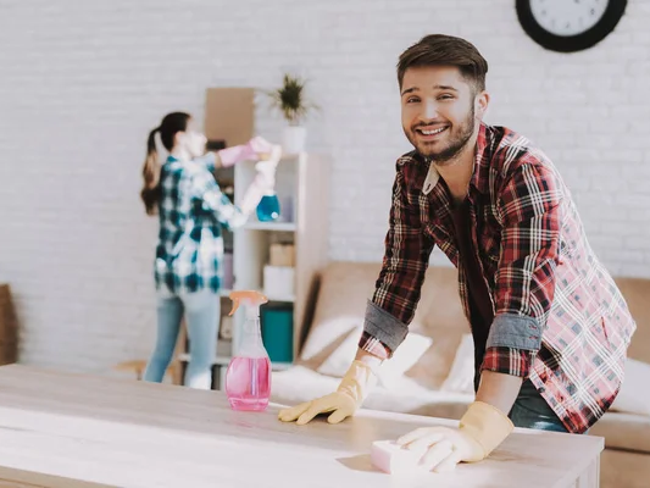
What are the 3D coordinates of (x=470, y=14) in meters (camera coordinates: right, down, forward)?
(0.70, -1.12, 4.56)

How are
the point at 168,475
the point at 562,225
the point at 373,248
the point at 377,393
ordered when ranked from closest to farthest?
the point at 168,475, the point at 562,225, the point at 377,393, the point at 373,248

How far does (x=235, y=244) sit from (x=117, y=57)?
146 cm

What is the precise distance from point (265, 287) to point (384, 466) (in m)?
3.07

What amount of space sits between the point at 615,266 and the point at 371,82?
1.51 meters

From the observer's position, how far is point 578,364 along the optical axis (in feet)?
6.73

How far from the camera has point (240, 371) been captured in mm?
2069

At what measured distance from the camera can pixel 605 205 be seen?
438 cm

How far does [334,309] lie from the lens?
14.9 feet

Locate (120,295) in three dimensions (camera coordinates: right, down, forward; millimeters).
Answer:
(-1187, 300, 5468)

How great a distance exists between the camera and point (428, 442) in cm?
164

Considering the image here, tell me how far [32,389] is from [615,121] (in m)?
3.04

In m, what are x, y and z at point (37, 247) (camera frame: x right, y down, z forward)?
(-1.73, 0.02, 5.67)

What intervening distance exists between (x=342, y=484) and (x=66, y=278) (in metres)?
4.35

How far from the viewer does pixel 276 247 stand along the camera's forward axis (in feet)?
15.4

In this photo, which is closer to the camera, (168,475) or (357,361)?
(168,475)

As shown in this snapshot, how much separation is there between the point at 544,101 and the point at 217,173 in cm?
170

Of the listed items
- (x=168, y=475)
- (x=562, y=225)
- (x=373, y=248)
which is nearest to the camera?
(x=168, y=475)

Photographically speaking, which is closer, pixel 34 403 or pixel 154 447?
pixel 154 447

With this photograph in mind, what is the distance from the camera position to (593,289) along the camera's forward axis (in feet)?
6.92

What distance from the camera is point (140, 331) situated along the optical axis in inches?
213

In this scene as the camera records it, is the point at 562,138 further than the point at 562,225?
Yes

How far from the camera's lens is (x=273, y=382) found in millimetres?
4116
